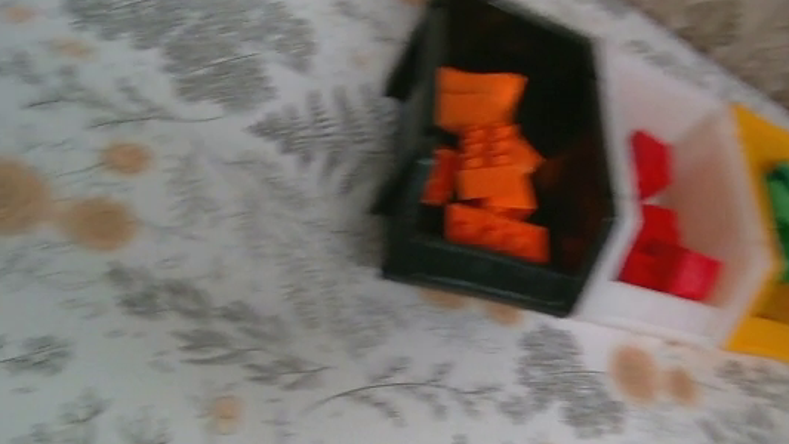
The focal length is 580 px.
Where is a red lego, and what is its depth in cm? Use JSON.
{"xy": [650, 154], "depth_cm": 43.0}
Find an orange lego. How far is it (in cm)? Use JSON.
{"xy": [469, 225], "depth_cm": 33.6}
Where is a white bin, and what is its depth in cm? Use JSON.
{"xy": [709, 194], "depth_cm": 40.9}
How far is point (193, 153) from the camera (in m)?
0.301
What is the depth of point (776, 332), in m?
0.404
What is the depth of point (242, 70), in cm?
33.5
